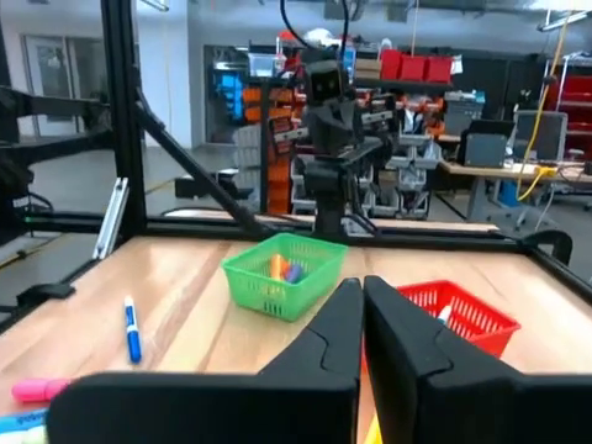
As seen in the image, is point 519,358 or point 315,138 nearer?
point 519,358

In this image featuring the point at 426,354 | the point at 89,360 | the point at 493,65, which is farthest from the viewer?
the point at 493,65

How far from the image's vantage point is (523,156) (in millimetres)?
2316

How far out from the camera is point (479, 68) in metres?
3.723

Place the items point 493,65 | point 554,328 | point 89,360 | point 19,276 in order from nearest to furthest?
point 89,360 < point 554,328 < point 19,276 < point 493,65

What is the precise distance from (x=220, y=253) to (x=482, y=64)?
393.0cm

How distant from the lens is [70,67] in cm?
461.3

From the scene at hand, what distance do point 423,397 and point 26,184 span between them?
0.877m

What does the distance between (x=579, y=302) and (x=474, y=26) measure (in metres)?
4.582

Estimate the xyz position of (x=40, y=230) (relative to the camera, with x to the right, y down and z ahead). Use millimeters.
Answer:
(-472, 15, 760)

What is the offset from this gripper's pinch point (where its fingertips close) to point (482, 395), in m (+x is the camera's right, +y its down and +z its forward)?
(0.002, -0.001, -0.068)

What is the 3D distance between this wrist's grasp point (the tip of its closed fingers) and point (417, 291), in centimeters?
37.0

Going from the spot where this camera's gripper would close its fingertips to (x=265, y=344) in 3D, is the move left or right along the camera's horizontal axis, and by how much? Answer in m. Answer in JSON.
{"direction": "left", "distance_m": 0.049}

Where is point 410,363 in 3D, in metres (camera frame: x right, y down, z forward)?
(0.018, 0.023, 0.062)

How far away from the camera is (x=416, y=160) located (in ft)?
6.812

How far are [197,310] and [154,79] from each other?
4.988m

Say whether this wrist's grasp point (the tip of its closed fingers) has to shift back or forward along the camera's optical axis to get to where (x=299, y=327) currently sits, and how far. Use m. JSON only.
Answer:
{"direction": "forward", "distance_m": 0.357}

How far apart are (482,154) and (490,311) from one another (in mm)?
1969

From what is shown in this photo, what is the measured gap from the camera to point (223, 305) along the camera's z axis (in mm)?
512

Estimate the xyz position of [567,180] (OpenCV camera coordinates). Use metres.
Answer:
(1.445, -0.220, 2.015)

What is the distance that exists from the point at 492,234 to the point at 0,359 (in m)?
0.759

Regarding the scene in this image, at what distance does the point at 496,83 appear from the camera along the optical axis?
12.048 feet

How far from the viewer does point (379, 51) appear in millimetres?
2086

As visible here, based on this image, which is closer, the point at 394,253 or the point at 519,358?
the point at 519,358

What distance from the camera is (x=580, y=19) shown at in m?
3.985

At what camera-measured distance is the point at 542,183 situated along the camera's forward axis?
7.526ft

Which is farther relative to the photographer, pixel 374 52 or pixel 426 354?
pixel 374 52
